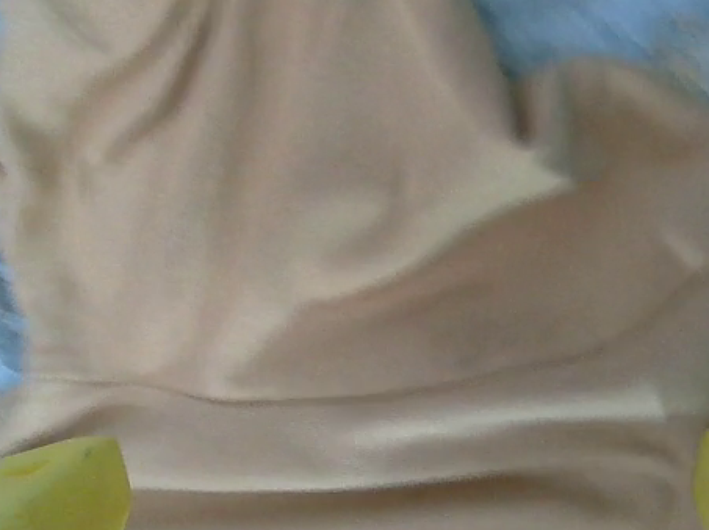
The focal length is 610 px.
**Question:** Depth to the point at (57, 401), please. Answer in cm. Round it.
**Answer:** 17 cm

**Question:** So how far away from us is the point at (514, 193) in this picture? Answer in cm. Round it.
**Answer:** 11 cm

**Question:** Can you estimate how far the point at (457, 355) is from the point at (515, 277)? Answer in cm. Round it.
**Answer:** 2 cm

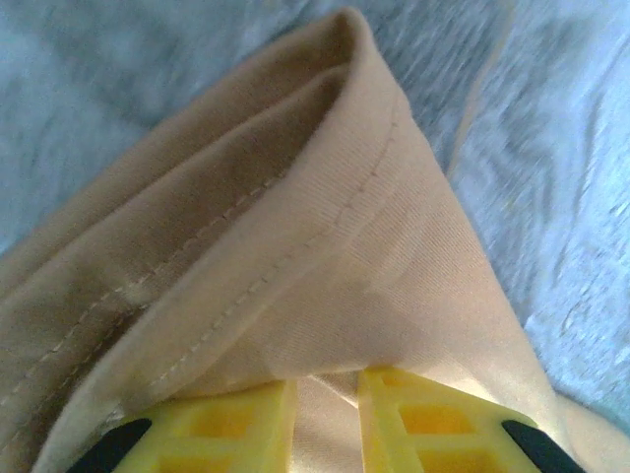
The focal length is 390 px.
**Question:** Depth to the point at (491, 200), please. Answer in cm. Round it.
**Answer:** 9 cm

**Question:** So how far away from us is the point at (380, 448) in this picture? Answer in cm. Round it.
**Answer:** 6 cm

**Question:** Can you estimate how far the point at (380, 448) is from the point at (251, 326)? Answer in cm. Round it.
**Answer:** 3 cm

